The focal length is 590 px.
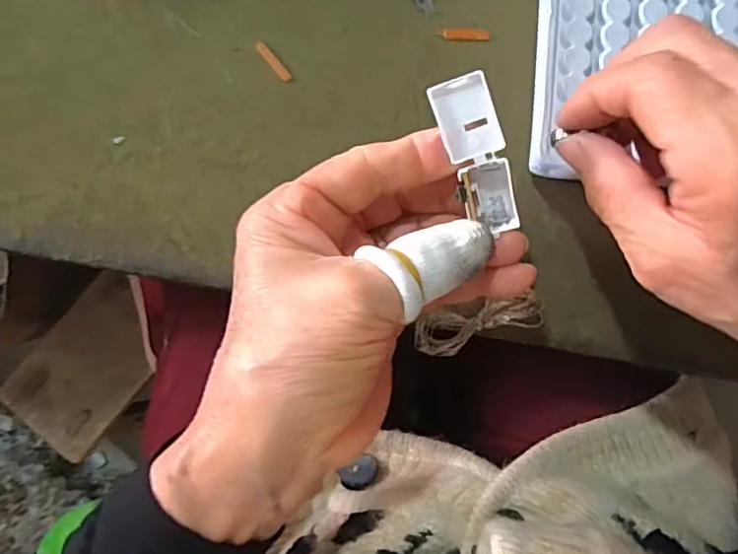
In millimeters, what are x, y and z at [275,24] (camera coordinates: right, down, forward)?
(-43, -115, 271)

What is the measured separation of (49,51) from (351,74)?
133 mm

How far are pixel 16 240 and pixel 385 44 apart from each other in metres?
0.186

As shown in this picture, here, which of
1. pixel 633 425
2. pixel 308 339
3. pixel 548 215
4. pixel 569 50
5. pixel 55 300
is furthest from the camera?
pixel 55 300

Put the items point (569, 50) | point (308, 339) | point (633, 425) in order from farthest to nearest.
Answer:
point (633, 425), point (569, 50), point (308, 339)

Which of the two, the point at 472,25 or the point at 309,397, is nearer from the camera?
the point at 309,397

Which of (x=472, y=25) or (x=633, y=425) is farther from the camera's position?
(x=633, y=425)

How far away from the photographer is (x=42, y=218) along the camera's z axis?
26.1 cm

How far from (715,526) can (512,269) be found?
251mm

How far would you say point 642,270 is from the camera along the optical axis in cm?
20.3

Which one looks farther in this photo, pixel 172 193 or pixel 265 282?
pixel 172 193

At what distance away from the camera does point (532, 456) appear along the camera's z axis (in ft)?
0.992

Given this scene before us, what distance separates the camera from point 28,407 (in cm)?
72.2

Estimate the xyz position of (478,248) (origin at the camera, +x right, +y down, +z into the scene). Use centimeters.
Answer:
(3.7, -1.0, 20.3)

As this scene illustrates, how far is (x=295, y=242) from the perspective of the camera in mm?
195

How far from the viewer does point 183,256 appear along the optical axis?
265mm

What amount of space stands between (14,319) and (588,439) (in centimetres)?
60.6

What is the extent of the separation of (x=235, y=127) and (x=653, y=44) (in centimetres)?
17.0

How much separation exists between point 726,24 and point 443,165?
0.153 meters

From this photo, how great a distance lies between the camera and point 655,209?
19.8 cm

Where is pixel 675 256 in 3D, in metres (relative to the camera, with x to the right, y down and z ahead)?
(0.099, -0.007, 0.193)

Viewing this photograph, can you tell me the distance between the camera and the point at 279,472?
18.8 centimetres

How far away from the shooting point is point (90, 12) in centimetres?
26.4
